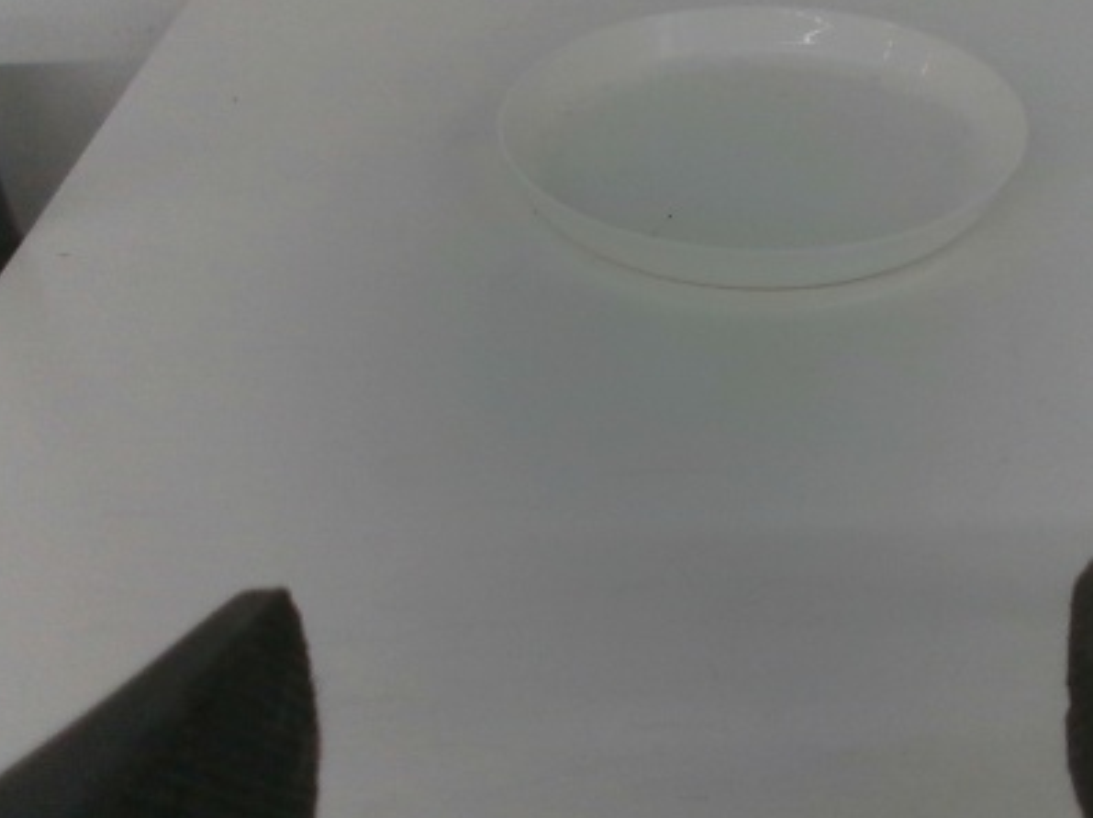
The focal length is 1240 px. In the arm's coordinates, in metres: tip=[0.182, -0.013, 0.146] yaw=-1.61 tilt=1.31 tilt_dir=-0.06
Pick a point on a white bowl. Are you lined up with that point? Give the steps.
White bowl: pixel (763, 141)
Going straight down, the gripper lands: below the picture
Offset right in the picture ≈ 0.042 m
Offset up in the picture ≈ 0.341 m
Picture right, in the arm's axes = (cos(yaw), sin(yaw)) = (cos(-1.61), sin(-1.61)) = (-0.039, -0.999)
Picture up, in the arm's axes = (-sin(yaw), cos(yaw)) = (0.999, -0.039)
Move = offset right × picture right + offset up × picture up = 0.042 × (-0.039, -0.999) + 0.341 × (0.999, -0.039) = (0.339, -0.055) m
Goal = tip + move = (0.182, -0.013) + (0.339, -0.055) = (0.521, -0.068) m
Distance to move = √(0.339² + (-0.055)²) = 0.343 m
Lined up (within 0.02 m)? 0.343 ≥ 0.02, so no
